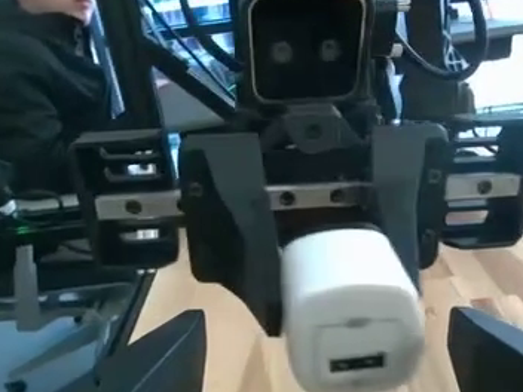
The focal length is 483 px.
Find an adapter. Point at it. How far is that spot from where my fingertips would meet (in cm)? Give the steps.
Where the fingertips would meet: at (339, 326), depth ≈ 10.9 cm
Adapter: at (350, 317), depth ≈ 10.1 cm
Ahead = object depth - fingertip depth = 10.1 - 10.9 = -0.8 cm
Right of the fingertips ≈ 0.2 cm
Down from the fingertips ≈ -0.3 cm
Total distance = √(ahead² + right² + down²) = √((-0.8)² + 0.2² + (-0.3)²) = 0.9 cm
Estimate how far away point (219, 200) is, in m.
0.173
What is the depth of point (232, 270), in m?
0.180
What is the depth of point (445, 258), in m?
0.509
